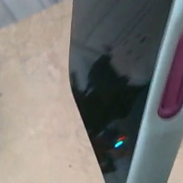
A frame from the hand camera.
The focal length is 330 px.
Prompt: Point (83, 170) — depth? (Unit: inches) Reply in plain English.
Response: Depth: 16.7 inches.

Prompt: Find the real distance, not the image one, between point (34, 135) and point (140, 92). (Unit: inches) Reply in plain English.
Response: I'd say 17.2 inches.

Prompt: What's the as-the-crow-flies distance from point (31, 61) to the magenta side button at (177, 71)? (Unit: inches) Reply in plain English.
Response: They're about 21.9 inches apart.

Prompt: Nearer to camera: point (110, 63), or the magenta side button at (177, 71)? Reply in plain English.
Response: It looks like the magenta side button at (177, 71) is nearer.

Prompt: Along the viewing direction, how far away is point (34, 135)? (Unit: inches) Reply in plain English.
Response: The depth is 19.3 inches.

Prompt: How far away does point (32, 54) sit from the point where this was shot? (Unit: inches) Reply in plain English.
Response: I'd say 24.1 inches.

